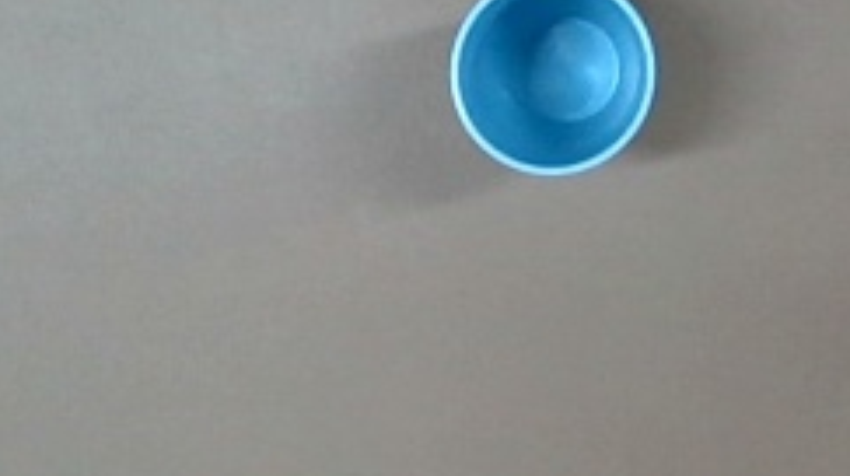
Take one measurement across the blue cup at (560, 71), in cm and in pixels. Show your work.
Real size ≈ 8.3 cm
Edges: (452, 71), (655, 71)
Size in the image = 655 - 452 = 203 px
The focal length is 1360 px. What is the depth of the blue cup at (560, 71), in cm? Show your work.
Depth = focal length × real size / size in the image = 1360 × 8.3 / 203 = 55.6 cm
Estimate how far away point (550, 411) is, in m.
0.632
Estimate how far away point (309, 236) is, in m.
0.624
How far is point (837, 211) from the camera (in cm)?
62.0
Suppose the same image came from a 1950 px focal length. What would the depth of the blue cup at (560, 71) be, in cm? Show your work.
Depth = focal length × real size / size in the image = 1950 × 8.3 / 203 = 79.7 cm
